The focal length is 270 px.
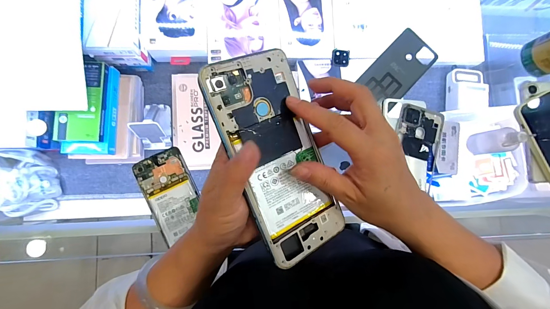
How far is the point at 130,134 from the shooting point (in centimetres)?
60.8

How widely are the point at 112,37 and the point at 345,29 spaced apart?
1.751 ft

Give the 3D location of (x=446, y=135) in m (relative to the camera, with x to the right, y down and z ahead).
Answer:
(0.278, -0.031, 0.434)

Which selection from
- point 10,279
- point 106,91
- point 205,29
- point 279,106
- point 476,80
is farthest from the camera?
point 10,279

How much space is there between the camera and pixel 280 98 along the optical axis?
212 mm

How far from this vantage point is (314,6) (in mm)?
671

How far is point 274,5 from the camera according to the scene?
0.658 metres

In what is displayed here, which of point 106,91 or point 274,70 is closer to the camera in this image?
point 274,70

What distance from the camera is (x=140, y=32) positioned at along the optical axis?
23.68 inches

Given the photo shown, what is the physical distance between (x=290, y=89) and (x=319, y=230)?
0.391 ft

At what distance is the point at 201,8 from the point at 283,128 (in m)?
0.561

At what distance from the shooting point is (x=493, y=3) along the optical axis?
2.015 meters

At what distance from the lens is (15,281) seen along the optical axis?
1359 mm

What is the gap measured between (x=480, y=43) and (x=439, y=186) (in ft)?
1.355

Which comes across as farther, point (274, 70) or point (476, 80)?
point (476, 80)

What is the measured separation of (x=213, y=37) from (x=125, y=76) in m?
0.223

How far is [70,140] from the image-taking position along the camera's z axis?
0.557 meters

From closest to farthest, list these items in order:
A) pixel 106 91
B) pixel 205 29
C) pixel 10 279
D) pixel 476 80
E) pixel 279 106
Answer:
pixel 279 106 < pixel 106 91 < pixel 205 29 < pixel 476 80 < pixel 10 279

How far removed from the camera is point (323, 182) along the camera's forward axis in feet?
0.659

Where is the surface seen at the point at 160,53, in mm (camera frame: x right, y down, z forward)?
(-270, -237, 632)

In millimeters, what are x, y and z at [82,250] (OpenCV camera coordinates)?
(-840, 420, 1171)

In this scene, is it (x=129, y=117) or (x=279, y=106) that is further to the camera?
(x=129, y=117)

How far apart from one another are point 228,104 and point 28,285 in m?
1.888
